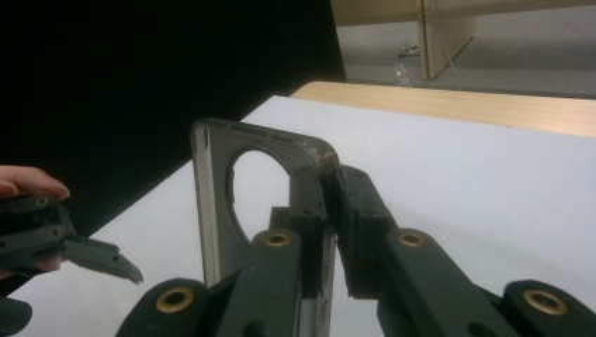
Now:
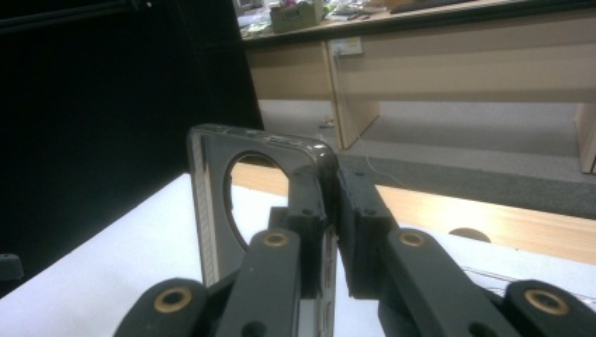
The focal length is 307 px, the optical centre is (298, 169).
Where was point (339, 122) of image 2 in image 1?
[426, 47]
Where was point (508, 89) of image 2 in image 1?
out of view
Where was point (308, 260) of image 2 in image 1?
on the gripper
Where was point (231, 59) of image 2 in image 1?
out of view
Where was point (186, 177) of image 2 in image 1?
[276, 99]
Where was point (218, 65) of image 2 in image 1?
out of view
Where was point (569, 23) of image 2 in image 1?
out of view
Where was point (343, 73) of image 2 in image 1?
out of view
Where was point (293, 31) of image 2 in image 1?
out of view
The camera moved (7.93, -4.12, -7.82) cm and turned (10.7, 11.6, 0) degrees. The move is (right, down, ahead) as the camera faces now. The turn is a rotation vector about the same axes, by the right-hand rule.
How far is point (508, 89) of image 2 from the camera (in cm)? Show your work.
Same point in image 1: out of view, so can't triangulate
Estimated depth ≈ 137.0 cm
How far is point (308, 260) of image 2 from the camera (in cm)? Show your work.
Same point in image 1: it moves with the camera, so can't triangulate
Estimated depth ≈ 8.0 cm
